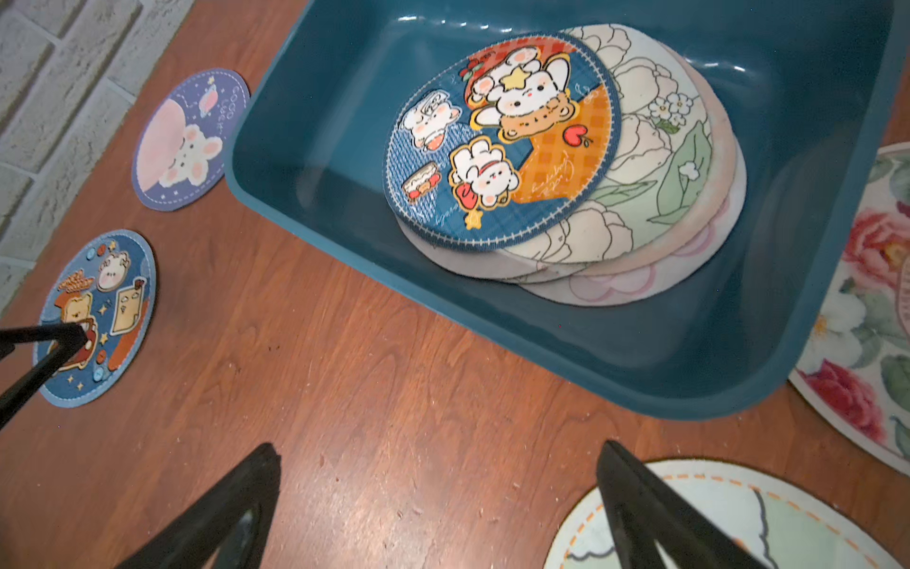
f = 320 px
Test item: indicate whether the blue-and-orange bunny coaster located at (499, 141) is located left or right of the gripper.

right

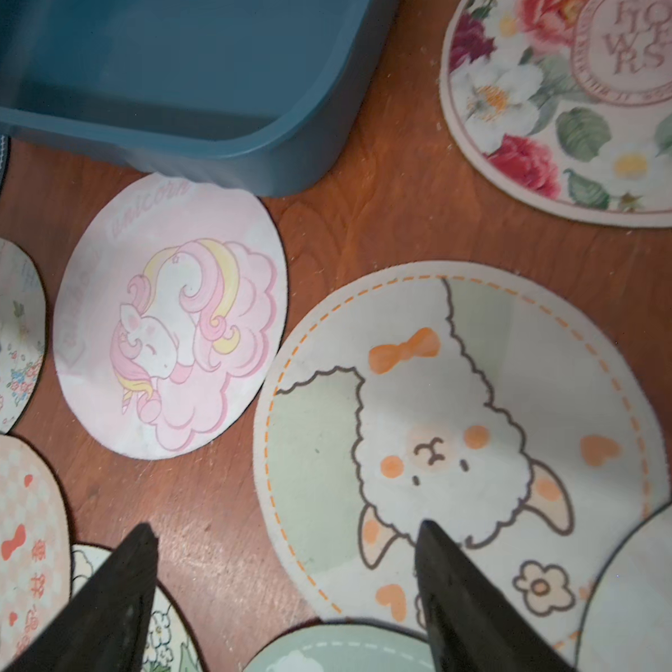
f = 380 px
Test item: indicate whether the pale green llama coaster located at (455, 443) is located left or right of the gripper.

right

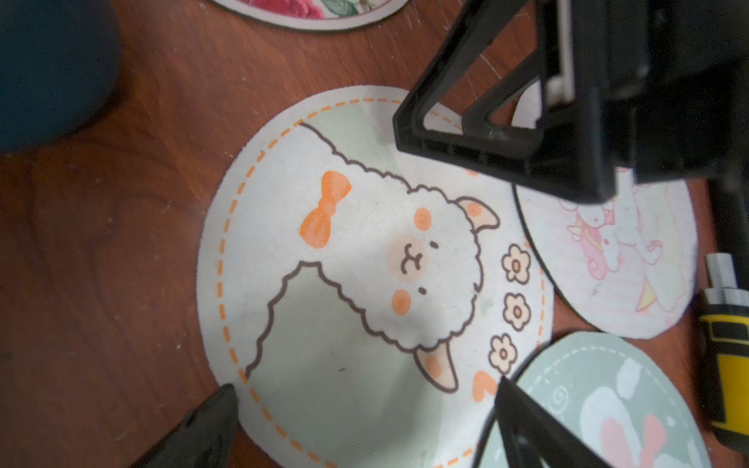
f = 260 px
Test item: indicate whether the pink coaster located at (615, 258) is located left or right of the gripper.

right

